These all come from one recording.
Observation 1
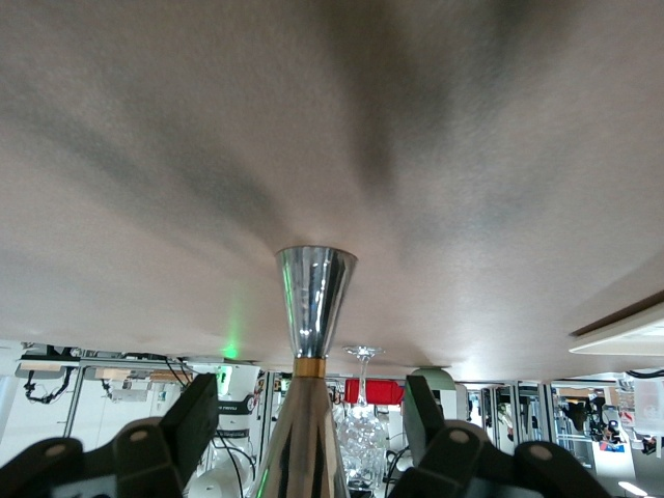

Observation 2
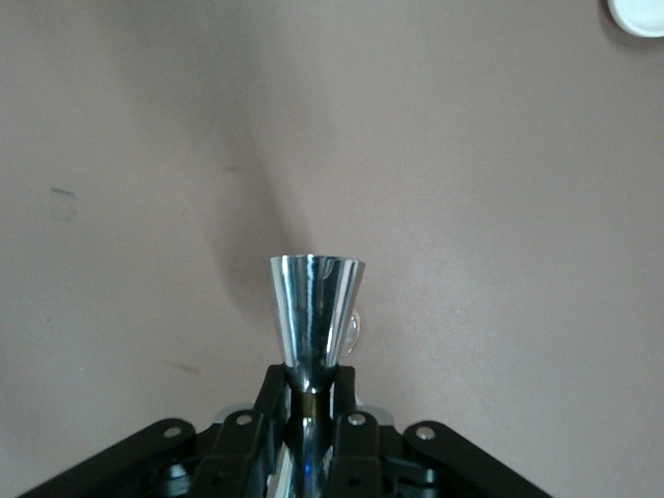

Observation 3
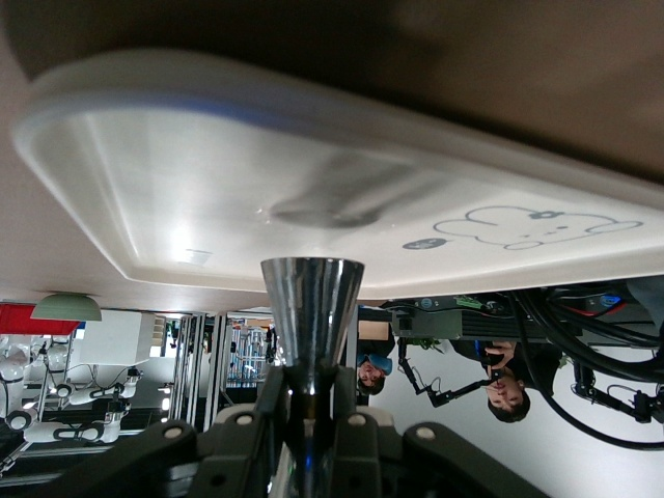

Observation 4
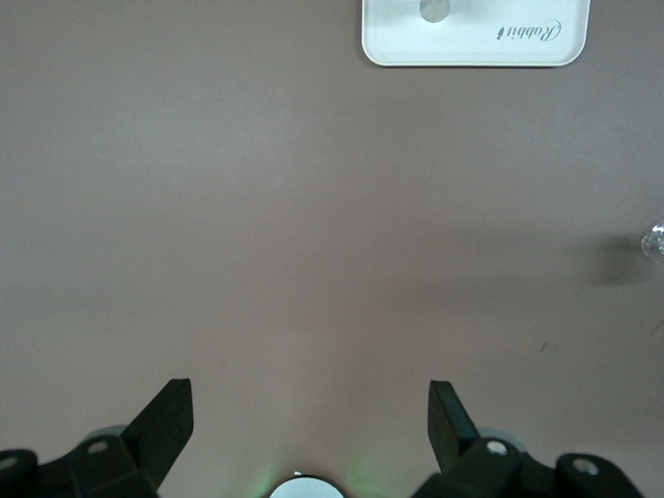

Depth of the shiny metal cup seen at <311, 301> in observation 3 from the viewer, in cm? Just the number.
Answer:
14.1
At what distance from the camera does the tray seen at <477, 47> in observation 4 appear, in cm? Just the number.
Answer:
56.2
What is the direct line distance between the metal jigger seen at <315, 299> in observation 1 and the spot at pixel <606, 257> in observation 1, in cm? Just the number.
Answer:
13.2
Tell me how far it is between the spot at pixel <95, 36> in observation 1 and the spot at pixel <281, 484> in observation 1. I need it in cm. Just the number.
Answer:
15.1
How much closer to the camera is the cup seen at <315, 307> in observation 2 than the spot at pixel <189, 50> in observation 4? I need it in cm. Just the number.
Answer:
43.2
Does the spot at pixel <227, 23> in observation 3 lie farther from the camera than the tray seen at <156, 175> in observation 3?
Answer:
No
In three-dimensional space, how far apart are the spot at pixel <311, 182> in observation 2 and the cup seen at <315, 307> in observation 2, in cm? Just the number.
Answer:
18.7
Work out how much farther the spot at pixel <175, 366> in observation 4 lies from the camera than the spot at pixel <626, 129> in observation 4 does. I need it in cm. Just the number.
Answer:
8.8
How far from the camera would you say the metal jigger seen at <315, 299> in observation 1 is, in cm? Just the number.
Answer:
18.5
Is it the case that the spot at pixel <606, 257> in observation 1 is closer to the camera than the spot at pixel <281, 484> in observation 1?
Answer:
No
